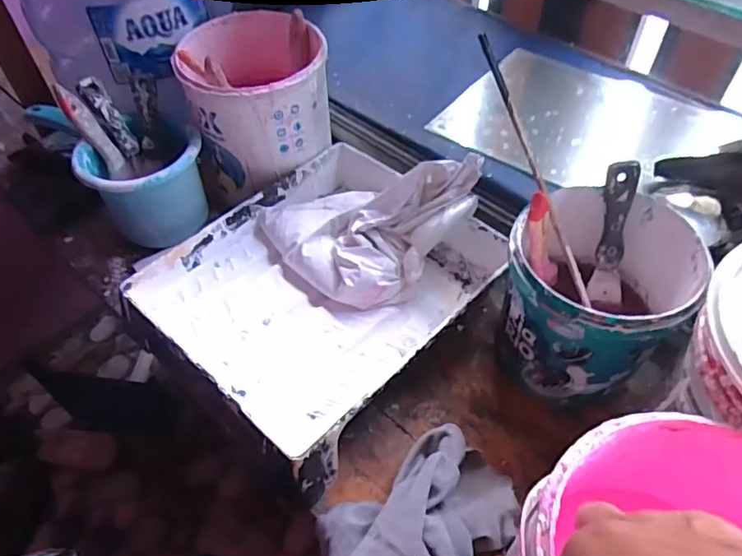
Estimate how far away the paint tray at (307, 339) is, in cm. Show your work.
Edges: (473, 219), (264, 452)
Actual size ≈ 35.5 cm
Size in the image = √((473 - 264)² + (452 - 219)²) = 313 px
Focal length ≈ 550 px
Distance = focal length · actual size / size in the image = 550 · 35.5 / 313 = 62.4 cm
